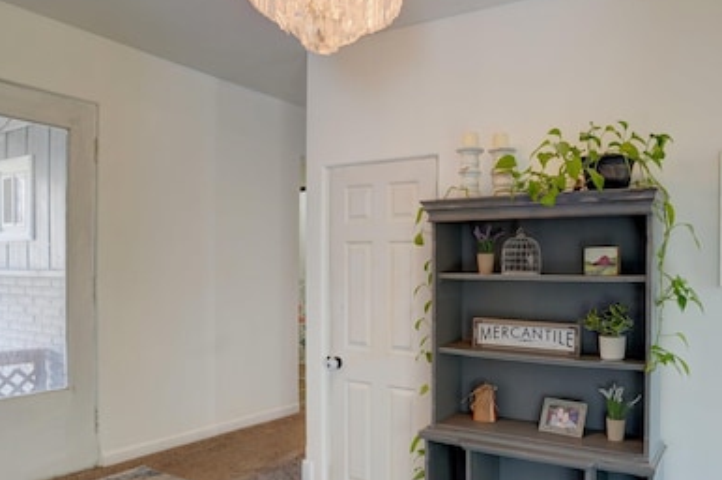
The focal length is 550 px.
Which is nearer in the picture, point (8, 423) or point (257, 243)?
point (8, 423)

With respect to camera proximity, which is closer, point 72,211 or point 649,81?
point 649,81

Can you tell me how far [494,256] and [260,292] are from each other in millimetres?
2393

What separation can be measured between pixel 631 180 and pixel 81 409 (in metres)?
3.26

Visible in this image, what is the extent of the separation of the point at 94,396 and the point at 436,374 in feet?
7.23

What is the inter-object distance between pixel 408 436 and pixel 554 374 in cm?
92

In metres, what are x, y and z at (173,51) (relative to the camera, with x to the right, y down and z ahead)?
(-1.14, -1.17, 3.76)

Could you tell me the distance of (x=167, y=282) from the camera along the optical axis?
389 cm

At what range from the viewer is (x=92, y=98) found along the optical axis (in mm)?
3594

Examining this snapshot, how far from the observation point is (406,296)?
9.56 ft

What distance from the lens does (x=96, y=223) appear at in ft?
11.7

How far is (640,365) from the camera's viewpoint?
1939mm

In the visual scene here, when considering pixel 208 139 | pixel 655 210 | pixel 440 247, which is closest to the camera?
pixel 655 210

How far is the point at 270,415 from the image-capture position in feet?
14.5

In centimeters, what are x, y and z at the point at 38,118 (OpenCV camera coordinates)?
(-173, -65, 336)

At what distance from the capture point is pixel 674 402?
214 centimetres

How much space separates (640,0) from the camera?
2.32 meters

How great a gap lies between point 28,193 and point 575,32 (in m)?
2.97

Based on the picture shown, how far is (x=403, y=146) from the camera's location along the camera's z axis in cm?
297

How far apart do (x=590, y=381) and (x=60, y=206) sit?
3.03m

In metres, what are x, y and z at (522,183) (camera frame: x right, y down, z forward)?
(0.70, -0.24, 2.29)

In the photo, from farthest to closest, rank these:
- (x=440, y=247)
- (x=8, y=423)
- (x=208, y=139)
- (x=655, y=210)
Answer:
1. (x=208, y=139)
2. (x=8, y=423)
3. (x=440, y=247)
4. (x=655, y=210)

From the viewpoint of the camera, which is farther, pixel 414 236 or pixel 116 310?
pixel 116 310
